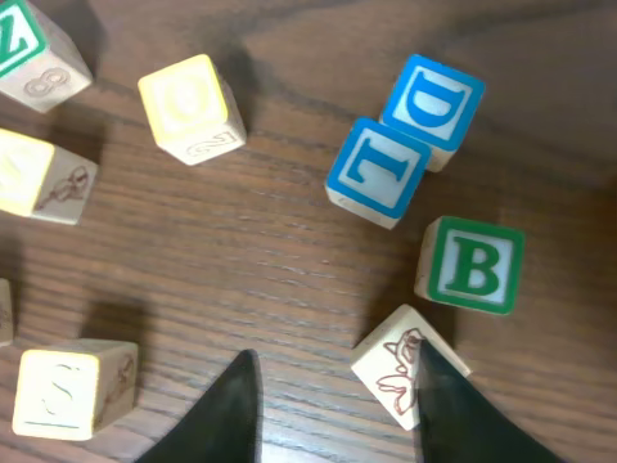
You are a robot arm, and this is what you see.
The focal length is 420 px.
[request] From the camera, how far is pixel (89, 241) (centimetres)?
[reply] I'd say 19.2 centimeters.
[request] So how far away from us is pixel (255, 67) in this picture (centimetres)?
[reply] It's 19.3 centimeters away.
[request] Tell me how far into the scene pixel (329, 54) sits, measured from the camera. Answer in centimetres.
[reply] Pixel (329, 54) sits about 18.9 centimeters away.
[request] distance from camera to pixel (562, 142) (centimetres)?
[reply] Depth: 17.3 centimeters.
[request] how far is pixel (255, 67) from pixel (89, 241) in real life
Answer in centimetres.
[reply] Best guess: 10.9 centimeters.
